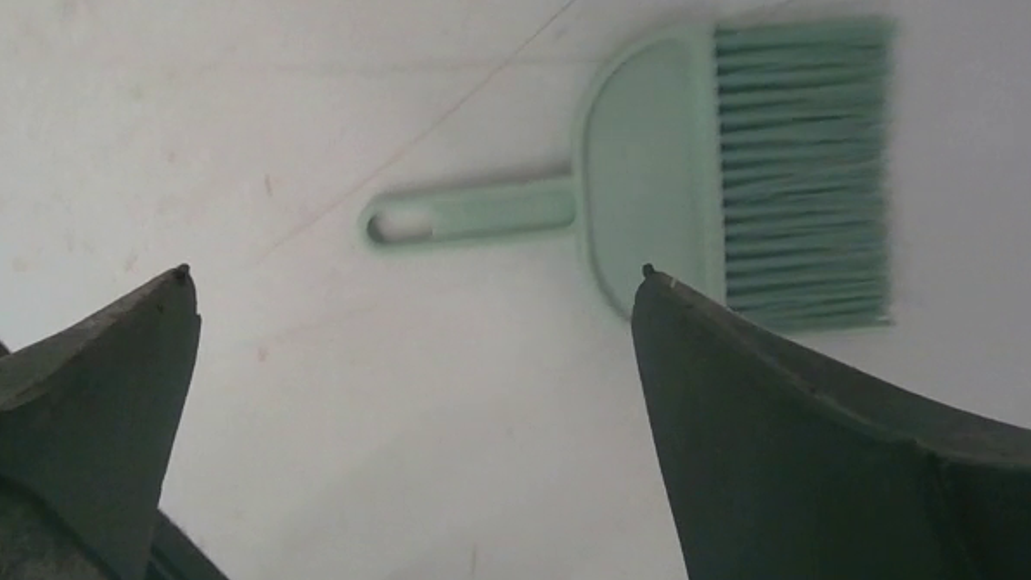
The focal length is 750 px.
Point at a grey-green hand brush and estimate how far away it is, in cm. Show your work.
Location: (722, 191)
Edge pixels: (624, 314), (625, 53)
Apparent size = √((625 - 624)² + (314 - 53)²) = 261 px
Actual size ≈ 9.8 cm
Depth = focal length · actual size / apparent size = 750 · 9.8 / 261 = 28.2 cm
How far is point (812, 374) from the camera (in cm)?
9.2
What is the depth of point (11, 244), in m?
0.269
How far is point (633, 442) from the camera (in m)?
0.291
